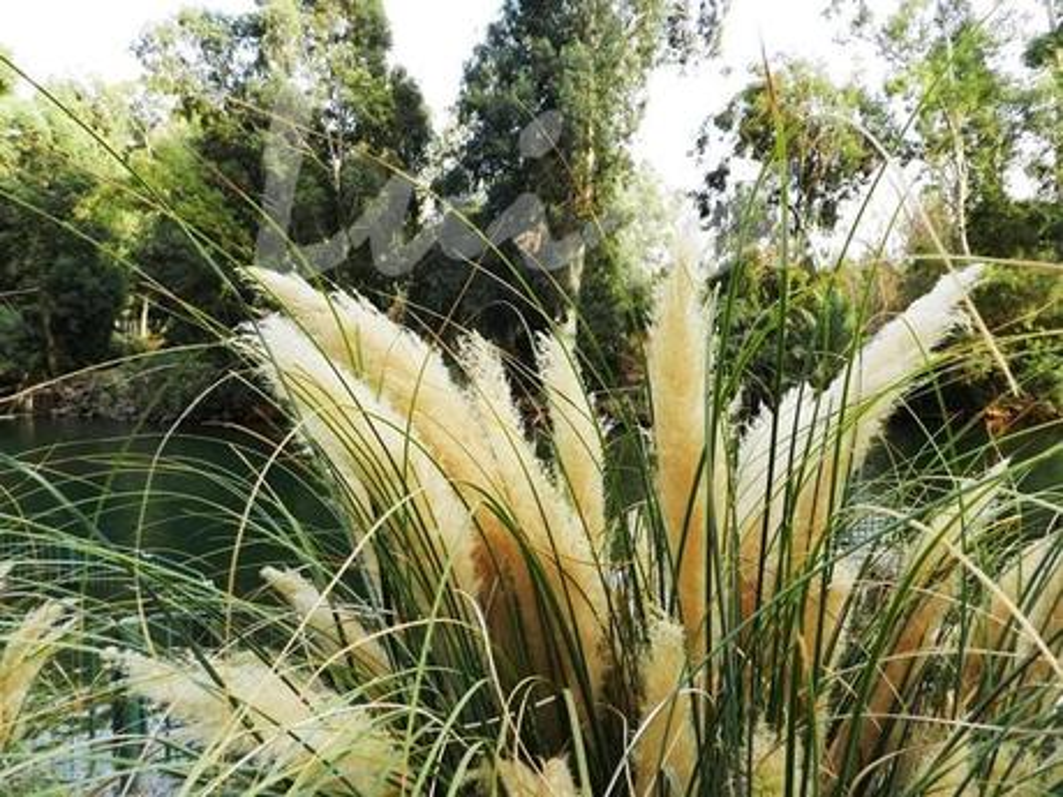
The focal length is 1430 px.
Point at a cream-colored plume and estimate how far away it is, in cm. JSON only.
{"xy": [461, 456], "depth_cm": 212.1}
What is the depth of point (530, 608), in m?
2.125
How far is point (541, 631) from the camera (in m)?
2.135
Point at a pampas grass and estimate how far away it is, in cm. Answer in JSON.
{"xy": [271, 721], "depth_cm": 186.6}
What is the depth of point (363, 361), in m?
2.183
